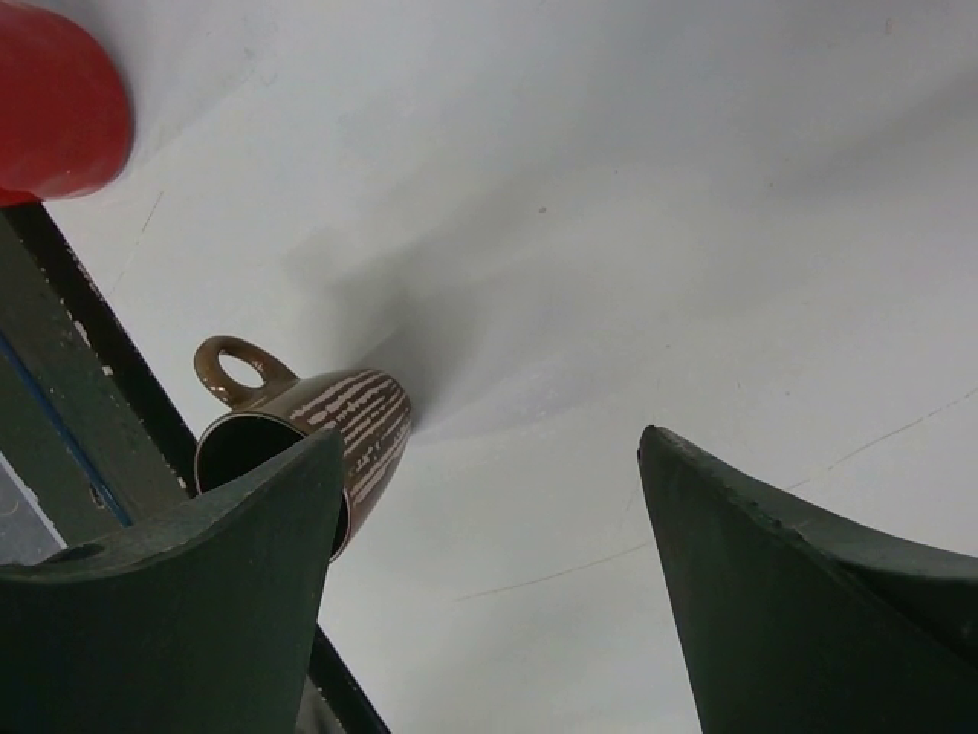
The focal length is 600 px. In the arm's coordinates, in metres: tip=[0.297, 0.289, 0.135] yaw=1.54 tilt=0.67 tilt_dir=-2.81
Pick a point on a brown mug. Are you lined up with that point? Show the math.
Brown mug: pixel (361, 404)
Going straight down, the gripper lands at: (567, 339)
Gap right in the picture: about -0.076 m
Gap up in the picture: about -0.021 m
Picture right, in the arm's axes = (cos(yaw), sin(yaw)) = (cos(1.54), sin(1.54)) = (0.031, 1.000)
Picture up, in the arm's axes = (-sin(yaw), cos(yaw)) = (-1.000, 0.031)
Move = gap right * picture right + gap up * picture up = -0.076 * (0.031, 1.000) + (-0.021) * (-1.000, 0.031) = (0.019, -0.077) m
New position = tip + move = (0.297, 0.289) + (0.019, -0.077) = (0.316, 0.212) m
Length of the move = sqrt(0.019^2 + (-0.077)^2) = 0.079 m
Lined up (within 0.02 m)? 0.079 >= 0.02, so no
